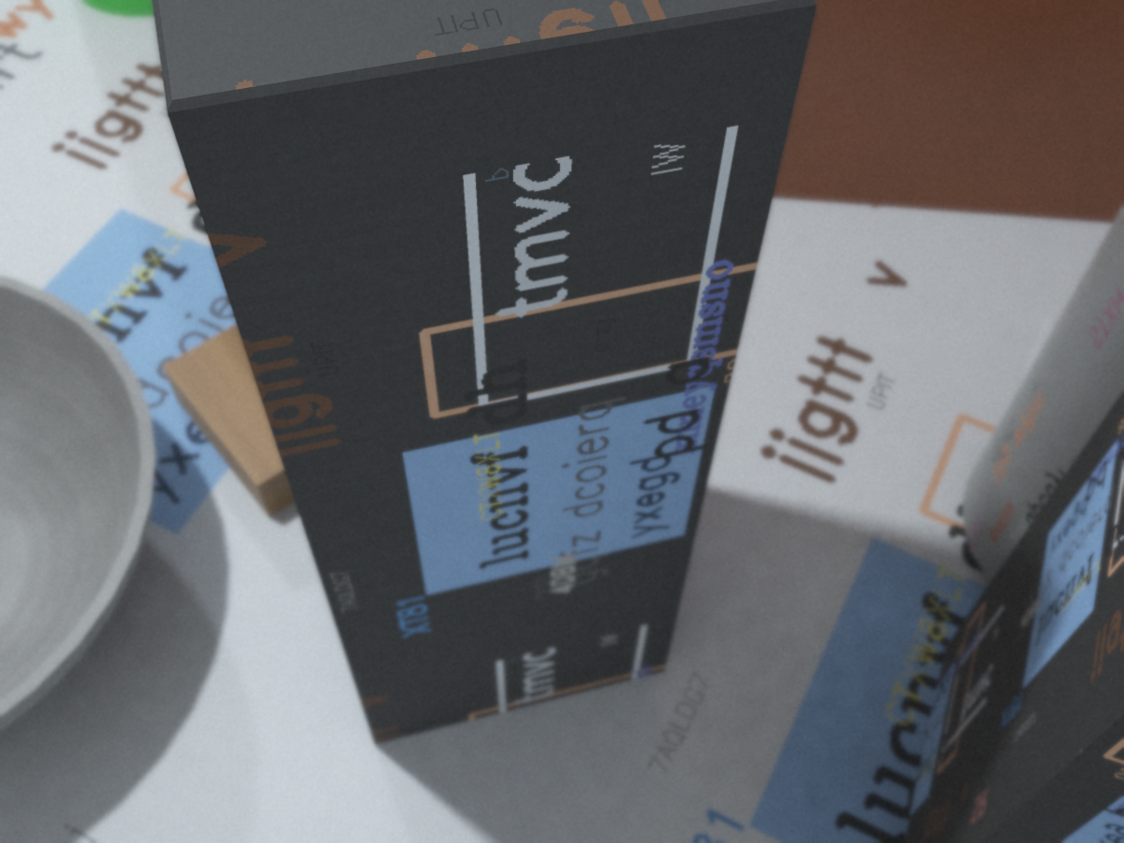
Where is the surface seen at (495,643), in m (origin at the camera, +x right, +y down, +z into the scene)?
(-0.014, 0.046, 0.254)

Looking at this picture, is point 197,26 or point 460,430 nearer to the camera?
point 197,26

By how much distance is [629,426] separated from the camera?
0.197m

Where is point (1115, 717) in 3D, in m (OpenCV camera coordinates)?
(0.071, 0.038, 0.160)

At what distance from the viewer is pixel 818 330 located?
1.155 ft

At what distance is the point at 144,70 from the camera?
0.406 meters

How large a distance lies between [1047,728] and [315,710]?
166 mm

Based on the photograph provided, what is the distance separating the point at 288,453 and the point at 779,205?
0.776 ft

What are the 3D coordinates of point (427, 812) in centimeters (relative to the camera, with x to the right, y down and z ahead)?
(-3.0, 8.7, 27.6)

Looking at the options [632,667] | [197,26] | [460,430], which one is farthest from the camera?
[632,667]

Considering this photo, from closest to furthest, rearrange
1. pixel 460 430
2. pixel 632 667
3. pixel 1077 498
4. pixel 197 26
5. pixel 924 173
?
pixel 197 26
pixel 460 430
pixel 1077 498
pixel 632 667
pixel 924 173

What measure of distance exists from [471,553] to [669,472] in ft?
0.123

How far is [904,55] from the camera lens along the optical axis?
331 mm

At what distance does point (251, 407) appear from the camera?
314mm

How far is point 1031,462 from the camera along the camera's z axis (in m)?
0.271

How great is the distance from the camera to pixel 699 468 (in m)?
0.215

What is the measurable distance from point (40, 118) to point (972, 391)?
29.6 centimetres

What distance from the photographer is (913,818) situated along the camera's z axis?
27.1cm

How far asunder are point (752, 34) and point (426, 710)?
0.182 m

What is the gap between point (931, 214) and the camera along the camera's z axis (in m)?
0.377

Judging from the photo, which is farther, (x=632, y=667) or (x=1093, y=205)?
(x=1093, y=205)

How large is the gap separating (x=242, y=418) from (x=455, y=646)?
0.321 ft
